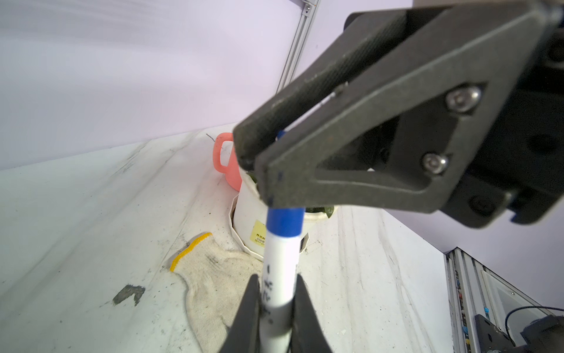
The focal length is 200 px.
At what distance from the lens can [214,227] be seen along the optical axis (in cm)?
35.8

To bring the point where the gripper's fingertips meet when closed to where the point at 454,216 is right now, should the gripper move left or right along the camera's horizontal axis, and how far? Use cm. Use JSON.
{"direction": "right", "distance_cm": 7.5}

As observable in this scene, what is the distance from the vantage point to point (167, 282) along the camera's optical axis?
27.2cm

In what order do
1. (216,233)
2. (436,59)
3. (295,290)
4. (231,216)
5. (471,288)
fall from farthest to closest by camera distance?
(471,288)
(231,216)
(216,233)
(295,290)
(436,59)

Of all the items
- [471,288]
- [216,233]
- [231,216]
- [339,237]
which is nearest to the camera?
[216,233]

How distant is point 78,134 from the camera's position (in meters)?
0.347

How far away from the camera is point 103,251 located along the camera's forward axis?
0.271m

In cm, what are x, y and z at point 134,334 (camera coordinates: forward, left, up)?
(22.4, 16.2, -17.0)

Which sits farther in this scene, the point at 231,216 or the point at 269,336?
the point at 231,216

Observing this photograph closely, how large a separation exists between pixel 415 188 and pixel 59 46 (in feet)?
1.442

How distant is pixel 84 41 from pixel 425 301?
0.737 m

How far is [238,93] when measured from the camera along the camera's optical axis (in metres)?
0.601

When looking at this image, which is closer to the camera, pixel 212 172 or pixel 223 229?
pixel 223 229

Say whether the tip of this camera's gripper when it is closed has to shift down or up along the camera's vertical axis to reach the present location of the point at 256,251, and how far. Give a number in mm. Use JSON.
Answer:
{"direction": "down", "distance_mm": 70}

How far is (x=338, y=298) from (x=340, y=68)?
37.1 centimetres

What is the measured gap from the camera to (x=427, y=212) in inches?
3.30

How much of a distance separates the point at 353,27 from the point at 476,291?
68.9 centimetres

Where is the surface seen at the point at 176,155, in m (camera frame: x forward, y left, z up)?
(0.452, 0.229, 0.039)

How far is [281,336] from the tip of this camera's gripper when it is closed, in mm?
32

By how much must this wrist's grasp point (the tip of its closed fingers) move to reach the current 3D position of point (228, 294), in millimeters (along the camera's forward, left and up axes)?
(187, 67, -109)

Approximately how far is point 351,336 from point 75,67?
0.568 m

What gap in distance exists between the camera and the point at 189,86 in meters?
0.459

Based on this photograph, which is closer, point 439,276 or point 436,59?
point 436,59

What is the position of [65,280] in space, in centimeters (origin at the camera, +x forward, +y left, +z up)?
(23.6, 25.1, -11.9)

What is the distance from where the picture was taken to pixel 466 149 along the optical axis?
0.068 metres

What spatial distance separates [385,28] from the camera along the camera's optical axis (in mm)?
74
